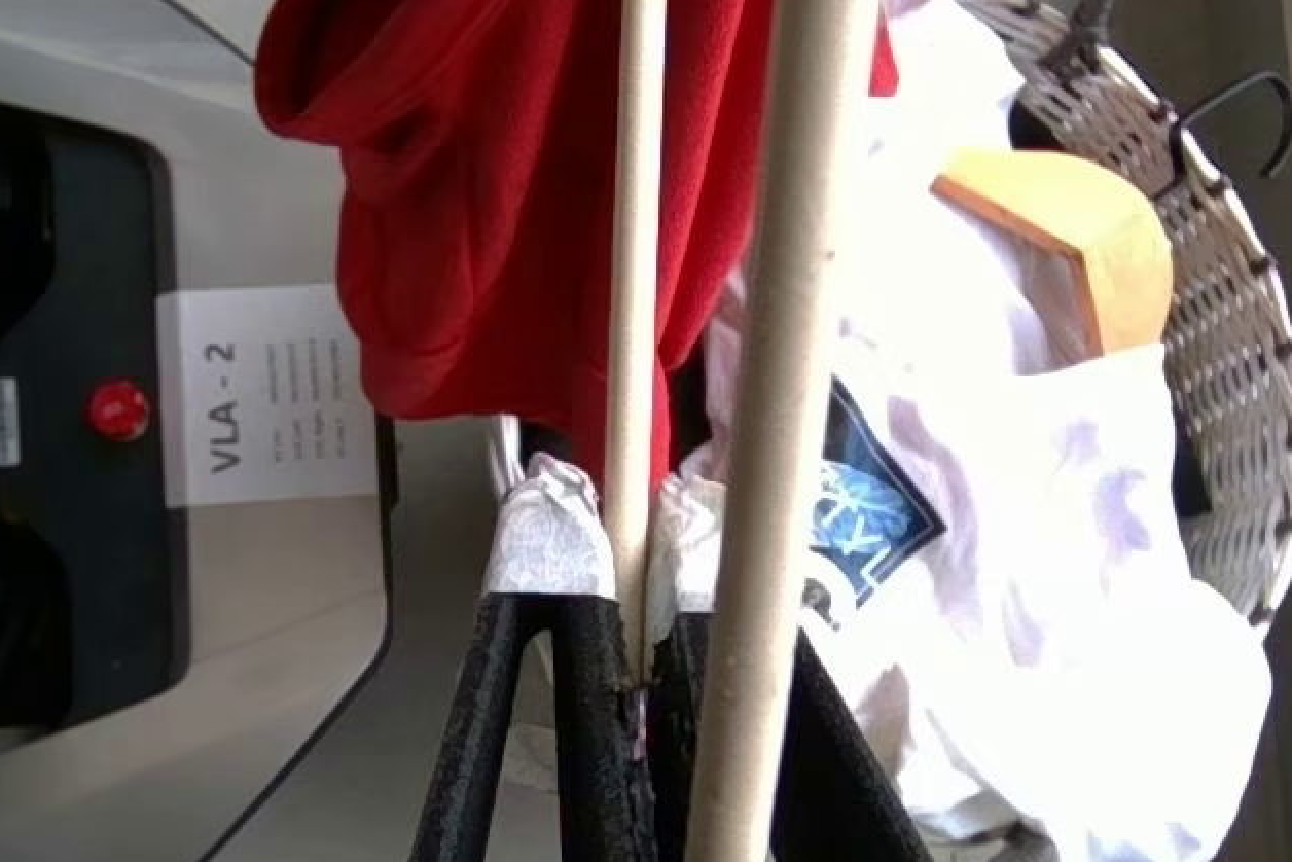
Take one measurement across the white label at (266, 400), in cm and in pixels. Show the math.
True size ≈ 10.1 cm
Edges: (260, 289), (273, 500)
Apparent size = sqrt((273 - 260)^2 + (500 - 289)^2) = 211 px
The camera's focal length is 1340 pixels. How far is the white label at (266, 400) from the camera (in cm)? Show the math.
Depth = focal length * true size / apparent size = 1340 * 10.1 / 211 = 64.1 cm
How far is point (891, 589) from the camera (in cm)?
55.8
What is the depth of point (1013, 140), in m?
0.641
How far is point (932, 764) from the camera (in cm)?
52.0
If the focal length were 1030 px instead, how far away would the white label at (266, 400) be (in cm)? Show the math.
Depth = focal length * true size / apparent size = 1030 * 10.1 / 211 = 49.3 cm
